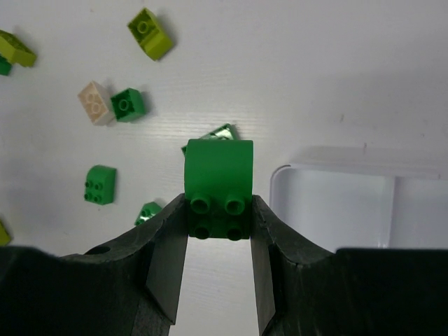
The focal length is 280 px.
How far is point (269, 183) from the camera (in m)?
0.30
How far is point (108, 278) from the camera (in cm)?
5.2
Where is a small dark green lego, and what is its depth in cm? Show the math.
Position in the image: (100, 180)
Edges: (98, 203), (101, 165)
Size in pixels = sqrt((101 - 98)^2 + (203 - 165)^2) = 38 px
Actual size: about 5.1 cm
Distance from the camera = focal length * actual size / size in pixels = 280 * 5.1 / 38 = 37.6 cm
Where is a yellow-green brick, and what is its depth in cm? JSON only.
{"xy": [16, 52], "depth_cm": 36.9}
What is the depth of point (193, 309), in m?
0.34
